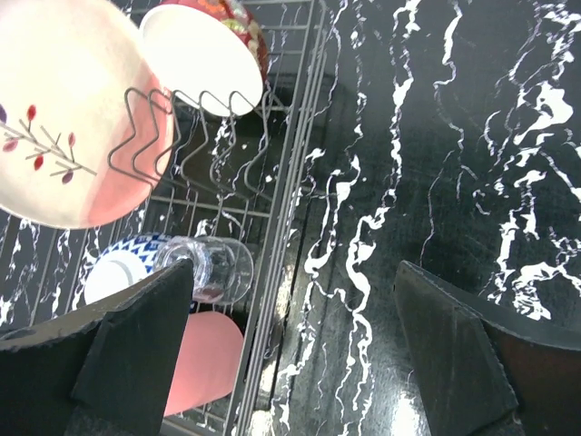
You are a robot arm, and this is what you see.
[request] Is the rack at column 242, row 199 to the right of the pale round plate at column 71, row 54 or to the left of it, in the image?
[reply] right
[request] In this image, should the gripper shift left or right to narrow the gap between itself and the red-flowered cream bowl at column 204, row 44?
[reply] left
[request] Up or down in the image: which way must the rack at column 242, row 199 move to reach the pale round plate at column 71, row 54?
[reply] up
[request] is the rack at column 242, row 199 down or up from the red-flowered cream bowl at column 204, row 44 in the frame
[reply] down
